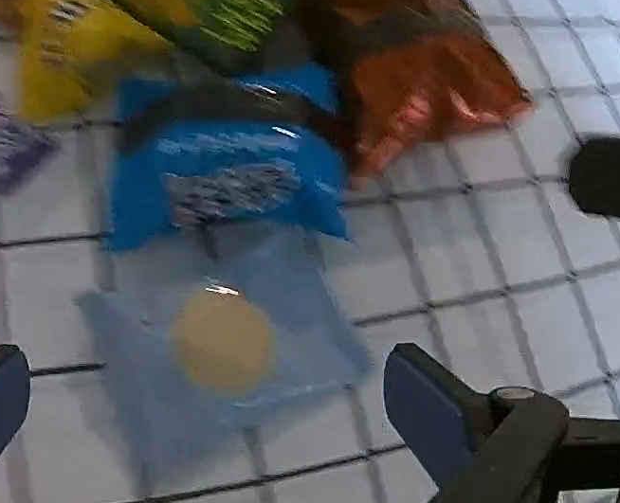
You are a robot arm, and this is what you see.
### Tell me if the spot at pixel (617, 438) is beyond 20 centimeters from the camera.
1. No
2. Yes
1

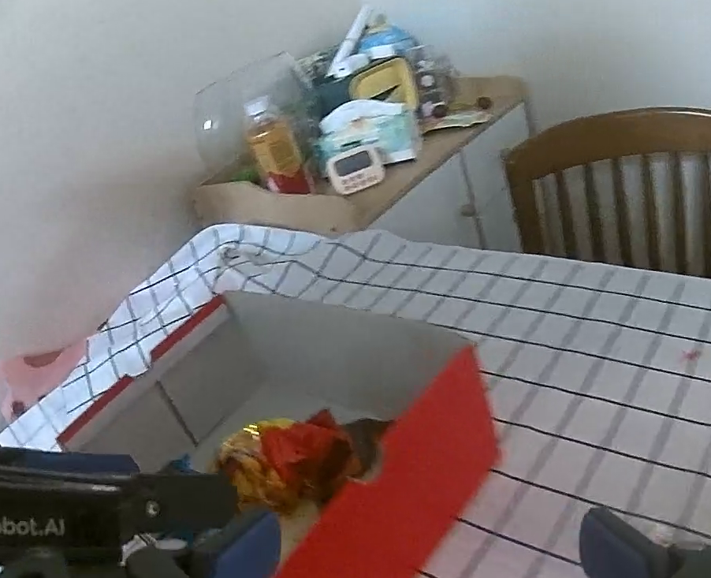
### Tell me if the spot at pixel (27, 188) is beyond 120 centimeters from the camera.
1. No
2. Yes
1

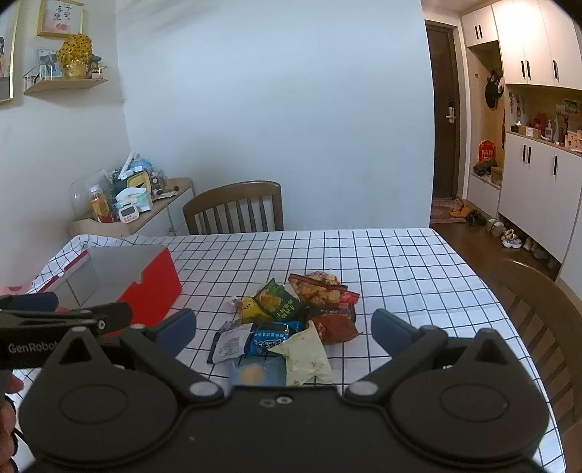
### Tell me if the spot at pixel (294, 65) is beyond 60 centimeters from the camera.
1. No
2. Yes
2

